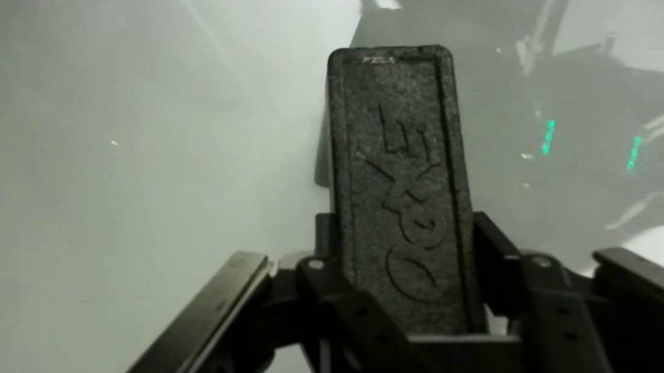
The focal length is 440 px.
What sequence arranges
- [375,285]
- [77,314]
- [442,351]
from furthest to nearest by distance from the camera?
1. [77,314]
2. [375,285]
3. [442,351]

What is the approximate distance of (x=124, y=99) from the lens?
0.348 meters

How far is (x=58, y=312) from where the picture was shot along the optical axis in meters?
0.314

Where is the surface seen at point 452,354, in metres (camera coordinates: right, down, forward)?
(0.025, 0.035, 0.092)

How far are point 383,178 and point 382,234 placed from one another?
19 mm

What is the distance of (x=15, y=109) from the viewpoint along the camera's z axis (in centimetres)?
35.9

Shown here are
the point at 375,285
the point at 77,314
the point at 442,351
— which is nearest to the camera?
the point at 442,351

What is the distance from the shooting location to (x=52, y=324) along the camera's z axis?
1.026 feet

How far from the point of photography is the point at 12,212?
33.7cm

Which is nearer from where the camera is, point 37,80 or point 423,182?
point 423,182

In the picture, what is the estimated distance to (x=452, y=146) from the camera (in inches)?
5.93

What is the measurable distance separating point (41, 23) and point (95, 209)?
17.9 centimetres

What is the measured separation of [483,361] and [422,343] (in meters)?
0.013

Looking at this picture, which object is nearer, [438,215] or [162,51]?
[438,215]

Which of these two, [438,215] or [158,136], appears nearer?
[438,215]

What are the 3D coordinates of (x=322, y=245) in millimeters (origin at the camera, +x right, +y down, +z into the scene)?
(-3, 19, 138)

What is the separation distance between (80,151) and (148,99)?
6.6cm

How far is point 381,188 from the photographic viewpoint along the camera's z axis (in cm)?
14.7

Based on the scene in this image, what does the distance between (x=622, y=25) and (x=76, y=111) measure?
407 millimetres

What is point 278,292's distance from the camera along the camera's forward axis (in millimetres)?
117

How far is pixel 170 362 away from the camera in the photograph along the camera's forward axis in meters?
0.085

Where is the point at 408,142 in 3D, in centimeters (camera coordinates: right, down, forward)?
(2.6, -1.5, 15.2)
